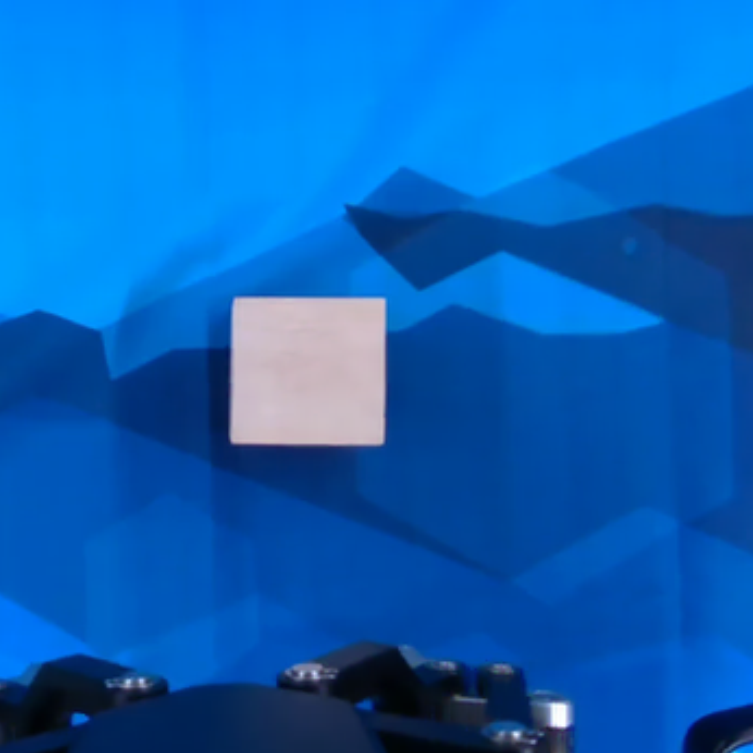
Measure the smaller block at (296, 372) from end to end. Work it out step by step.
Actual span ≈ 6.0 cm
Opposite edges: (231, 372), (384, 372)
Span in pixels = 384 - 231 = 153 px
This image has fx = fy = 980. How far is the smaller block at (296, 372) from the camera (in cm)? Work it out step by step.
Depth = focal length · actual span / span in pixels = 980 · 6.0 / 153 = 38.4 cm
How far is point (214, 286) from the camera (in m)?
0.440
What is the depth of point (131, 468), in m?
0.442
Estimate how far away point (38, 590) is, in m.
0.444
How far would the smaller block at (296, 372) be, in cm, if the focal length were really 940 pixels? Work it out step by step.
Depth = focal length · actual span / span in pixels = 940 · 6.0 / 153 = 36.9 cm
